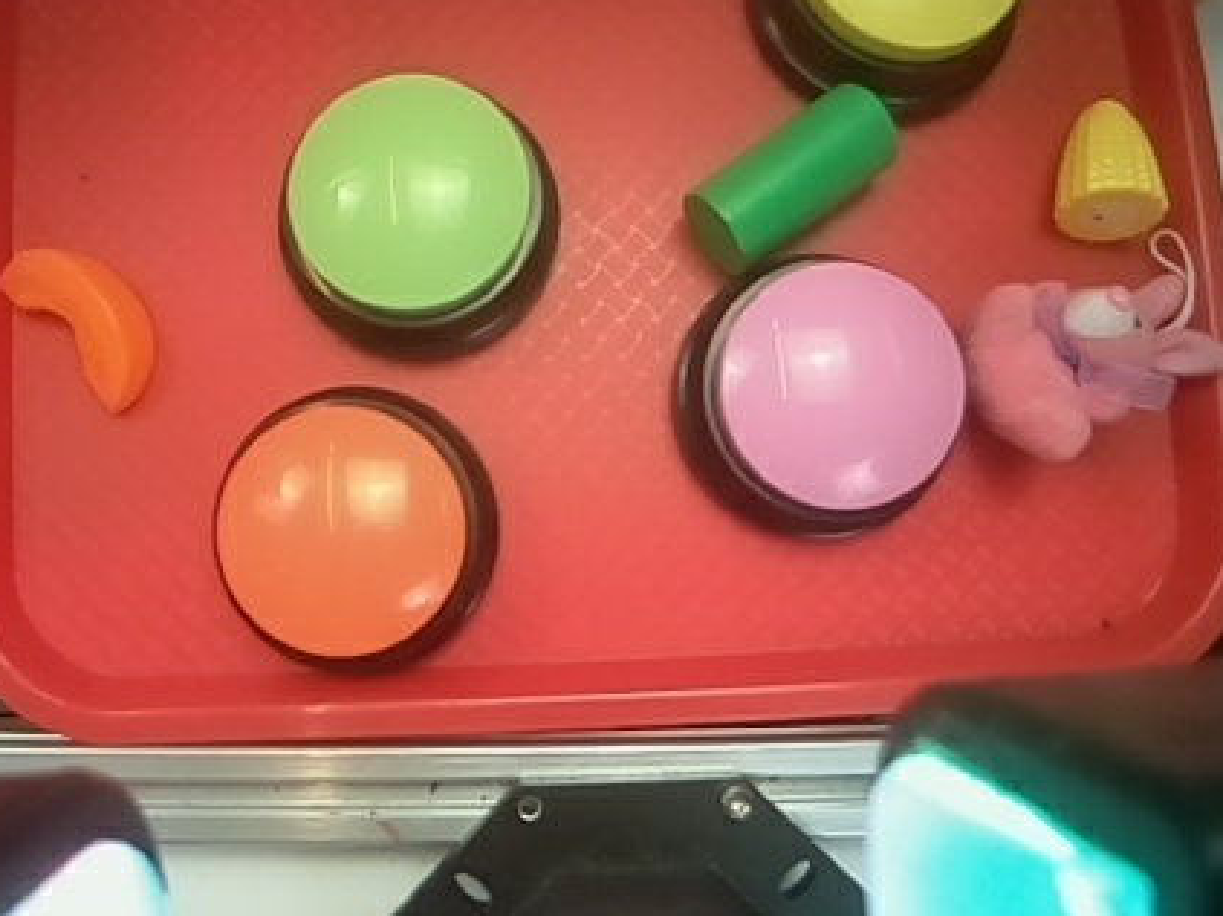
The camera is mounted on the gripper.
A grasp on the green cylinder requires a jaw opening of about 3.0 centimeters.
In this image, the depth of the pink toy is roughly 27.9 centimeters.
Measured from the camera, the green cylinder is 28.1 centimeters away.
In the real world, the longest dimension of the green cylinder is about 6.8 centimeters.
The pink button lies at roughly 27.0 centimeters from the camera.
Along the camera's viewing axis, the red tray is 29.8 centimeters out.
